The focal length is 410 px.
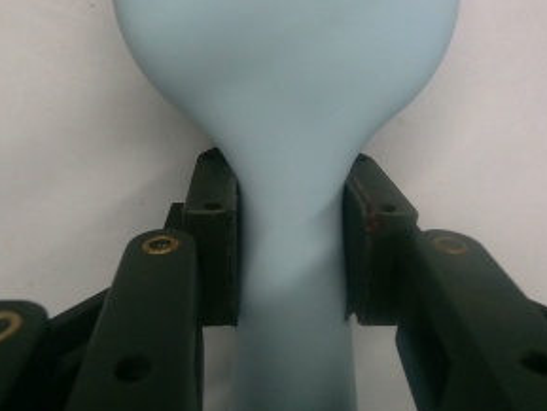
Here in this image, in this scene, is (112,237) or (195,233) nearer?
(195,233)

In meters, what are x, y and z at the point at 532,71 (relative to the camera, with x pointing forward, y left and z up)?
(0.120, -0.075, 0.039)

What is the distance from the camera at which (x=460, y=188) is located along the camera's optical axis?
4.50 inches

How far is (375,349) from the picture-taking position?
106mm

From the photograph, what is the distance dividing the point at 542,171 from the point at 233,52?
3.69 inches

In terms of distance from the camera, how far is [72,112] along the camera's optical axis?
0.367 ft

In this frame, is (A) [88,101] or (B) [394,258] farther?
(A) [88,101]

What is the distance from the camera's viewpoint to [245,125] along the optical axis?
8.3cm

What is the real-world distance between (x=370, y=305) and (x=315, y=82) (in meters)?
0.04

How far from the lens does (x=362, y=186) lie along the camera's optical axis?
88mm

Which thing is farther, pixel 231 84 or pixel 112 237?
pixel 112 237

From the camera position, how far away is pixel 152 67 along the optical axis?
3.08 inches

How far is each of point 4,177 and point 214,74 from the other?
71 mm

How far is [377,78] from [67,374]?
0.07 metres

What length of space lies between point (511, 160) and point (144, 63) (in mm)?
100

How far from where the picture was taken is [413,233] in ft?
0.26

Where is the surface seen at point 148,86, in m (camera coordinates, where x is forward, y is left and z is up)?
(0.114, 0.035, 0.033)

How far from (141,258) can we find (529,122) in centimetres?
11.1

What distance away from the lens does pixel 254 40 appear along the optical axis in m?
0.07

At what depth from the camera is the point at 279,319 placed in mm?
83

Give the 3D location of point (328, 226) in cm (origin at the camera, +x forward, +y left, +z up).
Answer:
(8.9, -1.2, -0.4)
